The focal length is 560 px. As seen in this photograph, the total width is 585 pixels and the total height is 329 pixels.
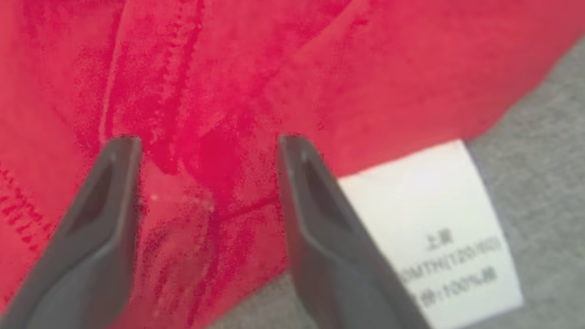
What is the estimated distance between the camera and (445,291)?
104 millimetres

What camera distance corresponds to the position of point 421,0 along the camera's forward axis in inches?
4.84

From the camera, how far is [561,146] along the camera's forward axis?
0.12 meters

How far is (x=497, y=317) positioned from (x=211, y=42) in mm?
78

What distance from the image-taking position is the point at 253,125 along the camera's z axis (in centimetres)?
11.5

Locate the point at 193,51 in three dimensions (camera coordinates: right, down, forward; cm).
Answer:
(-2.2, -2.5, 12.2)

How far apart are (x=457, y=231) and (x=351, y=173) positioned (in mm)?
22

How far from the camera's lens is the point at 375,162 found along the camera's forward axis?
4.61 inches

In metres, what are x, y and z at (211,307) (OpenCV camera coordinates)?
(-0.015, 0.026, 0.105)

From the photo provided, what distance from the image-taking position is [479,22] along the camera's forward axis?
123 millimetres

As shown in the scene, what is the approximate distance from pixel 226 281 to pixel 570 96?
0.273 feet

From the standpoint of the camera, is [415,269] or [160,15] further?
[160,15]

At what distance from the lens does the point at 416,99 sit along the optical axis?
0.12m

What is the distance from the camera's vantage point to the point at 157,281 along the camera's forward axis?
0.329 ft

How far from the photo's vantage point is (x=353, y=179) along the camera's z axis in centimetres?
11.6

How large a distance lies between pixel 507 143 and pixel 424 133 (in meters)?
0.02

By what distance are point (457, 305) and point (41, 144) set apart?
84 mm

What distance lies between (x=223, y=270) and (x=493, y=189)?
5.5 cm

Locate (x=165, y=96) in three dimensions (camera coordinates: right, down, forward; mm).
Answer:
(-28, -14, 119)
